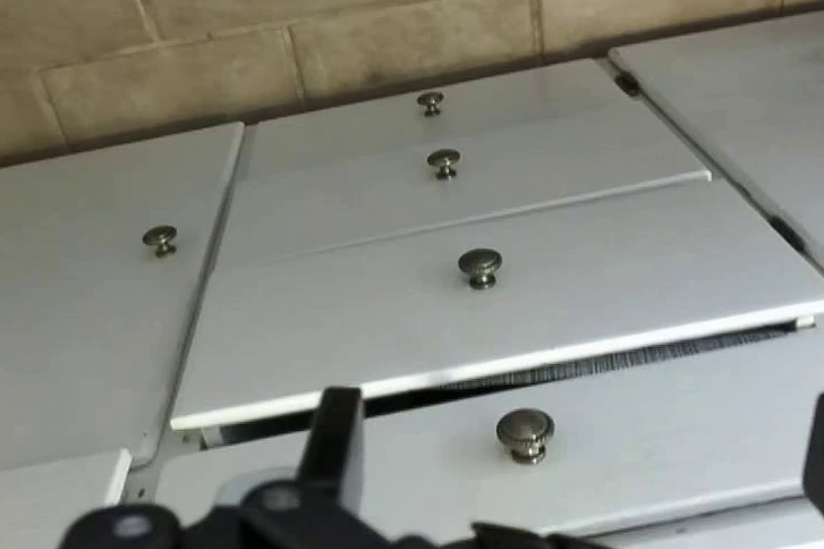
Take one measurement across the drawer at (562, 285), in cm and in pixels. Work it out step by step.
Real size: about 40.2 cm
Opposite edges: (189, 352), (786, 245)
Size in pixels = sqrt((786 - 189)^2 + (352 - 245)^2) = 607 px
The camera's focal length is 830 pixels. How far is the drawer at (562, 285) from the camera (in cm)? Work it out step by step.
Distance = focal length * real size / size in pixels = 830 * 40.2 / 607 = 55.0 cm
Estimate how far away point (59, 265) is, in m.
0.736
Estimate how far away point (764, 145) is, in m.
0.704
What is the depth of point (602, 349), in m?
0.488
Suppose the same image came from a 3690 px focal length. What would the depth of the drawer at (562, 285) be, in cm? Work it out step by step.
Distance = focal length * real size / size in pixels = 3690 * 40.2 / 607 = 244.4 cm
